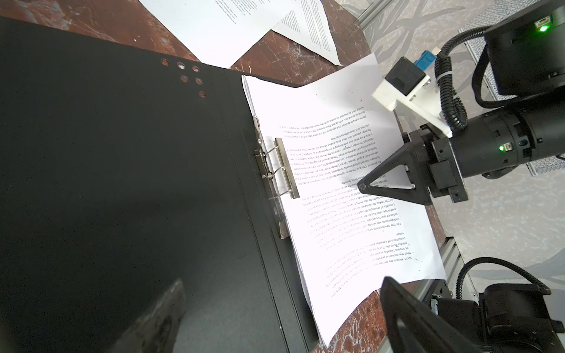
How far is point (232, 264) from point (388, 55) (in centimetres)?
78.0

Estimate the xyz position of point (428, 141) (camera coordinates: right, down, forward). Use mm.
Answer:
(162, -35, 218)

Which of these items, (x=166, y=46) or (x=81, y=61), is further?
(x=166, y=46)

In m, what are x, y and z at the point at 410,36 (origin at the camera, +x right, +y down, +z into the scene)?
(0.402, -0.404, 0.616)

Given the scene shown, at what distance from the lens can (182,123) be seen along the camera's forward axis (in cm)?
18.9

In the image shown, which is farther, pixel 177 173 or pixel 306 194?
pixel 306 194

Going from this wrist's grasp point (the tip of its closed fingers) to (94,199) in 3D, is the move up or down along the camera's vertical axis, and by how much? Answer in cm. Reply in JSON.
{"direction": "up", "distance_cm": 3.6}

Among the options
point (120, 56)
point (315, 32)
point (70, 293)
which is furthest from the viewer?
point (315, 32)

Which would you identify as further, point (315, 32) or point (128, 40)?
point (315, 32)

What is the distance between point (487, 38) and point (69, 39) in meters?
0.35

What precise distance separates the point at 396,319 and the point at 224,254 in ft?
0.45

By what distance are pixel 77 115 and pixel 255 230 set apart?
0.16 meters

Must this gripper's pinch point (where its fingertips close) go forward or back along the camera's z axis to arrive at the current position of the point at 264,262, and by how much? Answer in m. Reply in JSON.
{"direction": "forward", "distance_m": 0.102}

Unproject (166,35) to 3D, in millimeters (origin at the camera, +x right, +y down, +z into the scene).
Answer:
(-122, -138, 209)

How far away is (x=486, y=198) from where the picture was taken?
52.6cm

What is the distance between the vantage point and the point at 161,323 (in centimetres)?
7.9

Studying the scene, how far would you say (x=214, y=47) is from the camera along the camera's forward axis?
0.24 meters

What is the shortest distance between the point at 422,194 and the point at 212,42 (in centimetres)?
29.8

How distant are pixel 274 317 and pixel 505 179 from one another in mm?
661

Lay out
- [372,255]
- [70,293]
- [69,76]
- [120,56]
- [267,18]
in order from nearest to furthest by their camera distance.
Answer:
[70,293], [69,76], [120,56], [372,255], [267,18]

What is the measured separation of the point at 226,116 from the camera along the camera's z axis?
8.75 inches

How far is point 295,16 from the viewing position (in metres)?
0.40

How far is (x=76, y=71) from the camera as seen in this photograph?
15.0cm

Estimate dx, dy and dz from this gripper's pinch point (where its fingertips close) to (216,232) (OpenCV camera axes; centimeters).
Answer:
(-5.8, -0.3, 8.3)

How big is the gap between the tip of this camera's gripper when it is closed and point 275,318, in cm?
11.8

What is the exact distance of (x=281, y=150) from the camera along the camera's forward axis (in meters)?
0.22

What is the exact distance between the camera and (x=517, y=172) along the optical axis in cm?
48.4
